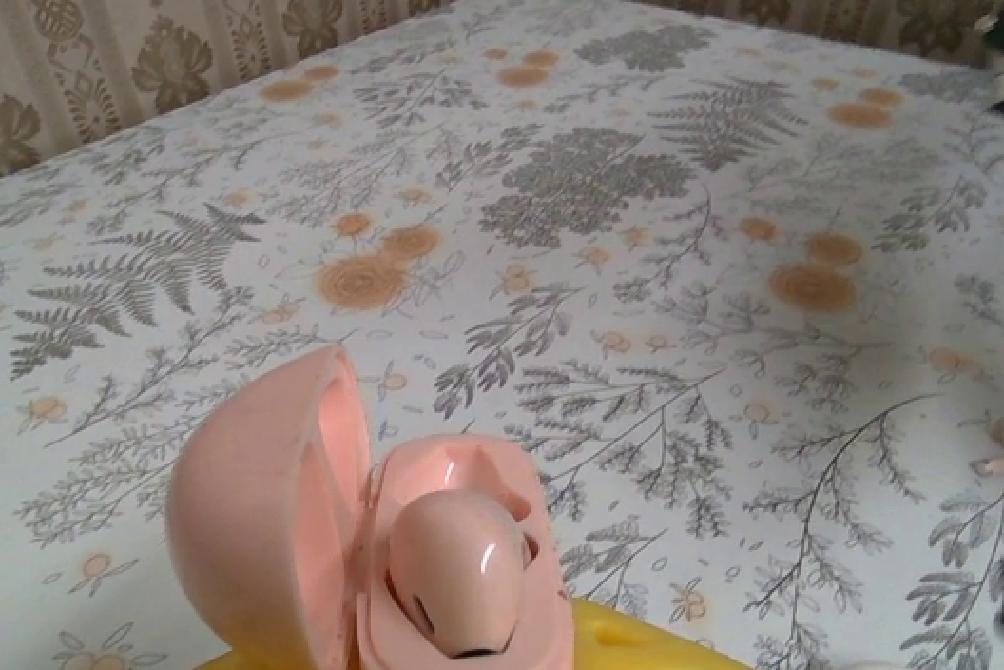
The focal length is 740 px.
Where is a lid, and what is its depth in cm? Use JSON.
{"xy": [269, 478], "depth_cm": 6.4}
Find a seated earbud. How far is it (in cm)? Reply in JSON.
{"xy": [459, 554], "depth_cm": 6.4}
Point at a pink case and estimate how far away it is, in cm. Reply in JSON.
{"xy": [282, 516], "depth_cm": 6.0}
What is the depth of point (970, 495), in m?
0.262
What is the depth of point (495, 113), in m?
0.519
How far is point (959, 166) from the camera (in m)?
0.439
